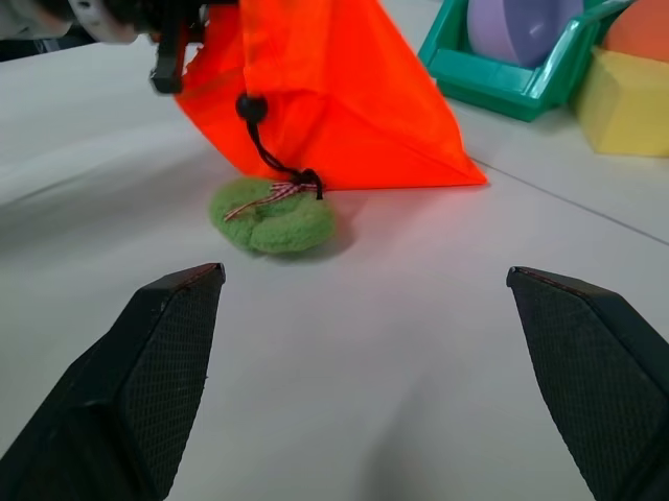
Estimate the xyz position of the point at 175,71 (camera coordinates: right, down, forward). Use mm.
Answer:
(-76, -88, 203)

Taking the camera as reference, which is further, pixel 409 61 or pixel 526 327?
pixel 409 61

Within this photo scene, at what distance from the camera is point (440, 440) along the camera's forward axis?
5.67 inches

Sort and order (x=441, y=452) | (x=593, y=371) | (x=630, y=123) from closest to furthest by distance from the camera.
(x=593, y=371)
(x=441, y=452)
(x=630, y=123)

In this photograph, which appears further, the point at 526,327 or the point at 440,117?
the point at 440,117

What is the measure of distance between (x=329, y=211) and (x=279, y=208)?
0.029m

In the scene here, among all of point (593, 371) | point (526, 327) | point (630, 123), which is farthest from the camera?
point (630, 123)

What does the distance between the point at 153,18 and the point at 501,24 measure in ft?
0.832

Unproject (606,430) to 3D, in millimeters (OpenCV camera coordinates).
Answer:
(45, 29, 66)

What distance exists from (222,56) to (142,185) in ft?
0.375

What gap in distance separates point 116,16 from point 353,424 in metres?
0.221

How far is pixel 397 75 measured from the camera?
0.221 metres

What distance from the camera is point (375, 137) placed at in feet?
0.788

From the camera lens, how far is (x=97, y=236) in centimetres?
24.6

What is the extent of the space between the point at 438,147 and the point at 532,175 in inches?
2.97

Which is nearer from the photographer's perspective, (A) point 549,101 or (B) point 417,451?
(B) point 417,451

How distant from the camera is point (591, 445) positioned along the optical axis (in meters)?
0.070

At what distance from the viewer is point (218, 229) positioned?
226 mm

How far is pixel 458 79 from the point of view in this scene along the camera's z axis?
0.342 metres

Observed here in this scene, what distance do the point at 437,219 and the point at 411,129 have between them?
5.4 centimetres

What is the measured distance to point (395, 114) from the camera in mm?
231

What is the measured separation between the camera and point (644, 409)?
2.31 inches

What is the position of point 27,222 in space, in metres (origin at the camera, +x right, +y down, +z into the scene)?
(-0.195, -0.018, 0.263)
